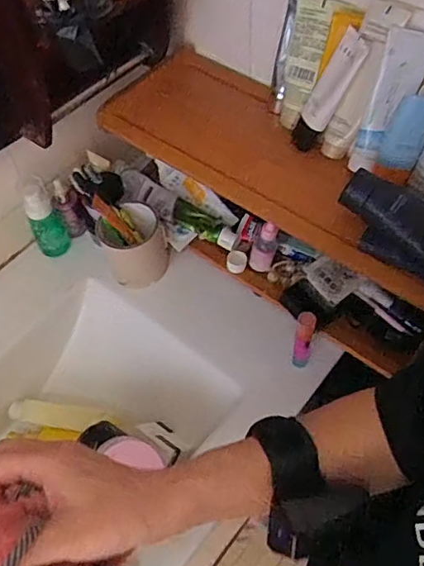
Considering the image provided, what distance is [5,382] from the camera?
71.6 centimetres

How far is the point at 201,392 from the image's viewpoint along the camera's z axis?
0.680 m

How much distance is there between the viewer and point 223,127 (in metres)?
0.655

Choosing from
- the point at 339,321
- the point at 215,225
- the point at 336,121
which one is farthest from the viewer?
the point at 215,225

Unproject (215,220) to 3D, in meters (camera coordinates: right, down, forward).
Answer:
(0.005, -0.089, 0.733)

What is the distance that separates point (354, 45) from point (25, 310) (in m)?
0.534

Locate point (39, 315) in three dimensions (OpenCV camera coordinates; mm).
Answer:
(-245, 46, 732)

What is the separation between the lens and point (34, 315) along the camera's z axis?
2.391 ft

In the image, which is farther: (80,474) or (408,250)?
(408,250)

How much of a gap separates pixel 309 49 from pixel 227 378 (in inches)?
15.85

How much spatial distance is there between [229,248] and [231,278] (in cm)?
4.2

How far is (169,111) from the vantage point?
2.193 ft

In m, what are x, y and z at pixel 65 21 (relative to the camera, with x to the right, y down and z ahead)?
(-0.136, -0.244, 0.476)

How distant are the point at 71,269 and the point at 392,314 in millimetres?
440

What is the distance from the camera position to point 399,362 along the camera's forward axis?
0.637 meters

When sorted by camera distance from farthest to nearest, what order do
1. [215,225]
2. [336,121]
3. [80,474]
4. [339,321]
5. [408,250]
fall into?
[215,225] → [339,321] → [336,121] → [408,250] → [80,474]

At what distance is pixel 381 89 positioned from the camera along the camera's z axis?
0.546 m

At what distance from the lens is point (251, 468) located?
0.350m

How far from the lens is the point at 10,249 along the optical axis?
74.3 centimetres

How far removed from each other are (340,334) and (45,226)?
42.5 cm

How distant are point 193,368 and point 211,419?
6.8cm

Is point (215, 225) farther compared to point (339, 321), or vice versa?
point (215, 225)

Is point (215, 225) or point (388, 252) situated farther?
point (215, 225)
